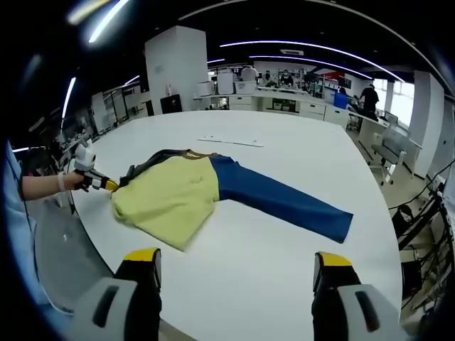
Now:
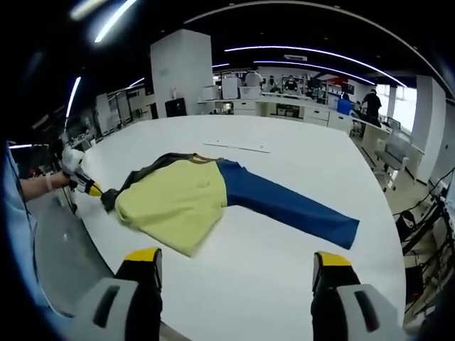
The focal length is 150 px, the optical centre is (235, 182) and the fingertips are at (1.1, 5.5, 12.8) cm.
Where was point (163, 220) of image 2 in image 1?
[157, 216]
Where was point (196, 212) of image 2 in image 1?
[189, 207]
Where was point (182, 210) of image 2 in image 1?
[176, 206]
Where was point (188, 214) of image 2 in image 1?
[181, 210]
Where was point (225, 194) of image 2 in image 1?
[218, 189]
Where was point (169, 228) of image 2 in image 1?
[163, 224]
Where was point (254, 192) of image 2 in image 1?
[246, 186]
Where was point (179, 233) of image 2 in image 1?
[173, 228]
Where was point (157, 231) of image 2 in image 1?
[152, 227]
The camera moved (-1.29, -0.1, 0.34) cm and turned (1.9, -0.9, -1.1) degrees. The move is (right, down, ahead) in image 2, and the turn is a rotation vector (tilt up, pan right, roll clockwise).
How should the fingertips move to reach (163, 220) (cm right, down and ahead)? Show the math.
Match in image 1: (157, 216)
Lens distortion: too large to triangulate
Depth ~ 29.6 cm
Right of the camera ~ -15.9 cm
Down from the camera ~ 8.5 cm
Offset = (right, down, depth) - fingertips = (-15.9, 8.5, 29.6) - (1.1, 5.5, 12.8) = (-17.0, 3.0, 16.8) cm
Would the fingertips close on that exact spot? no
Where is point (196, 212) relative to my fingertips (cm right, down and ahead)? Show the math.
Match in image 1: (189, 207)
Lens distortion: small
Without the rotation = (189, 207) rotated by (-1.9, 0.9, 1.1) degrees = (191, 211)
Shift in x = 191 - 196 = -5 px, too small to triangulate
Depth ~ 31.4 cm
Right of the camera ~ -8.4 cm
Down from the camera ~ 6.5 cm
Offset = (right, down, depth) - fingertips = (-8.4, 6.5, 31.4) - (1.1, 5.5, 12.8) = (-9.5, 1.0, 18.6) cm
Would the fingertips close on that exact spot? no
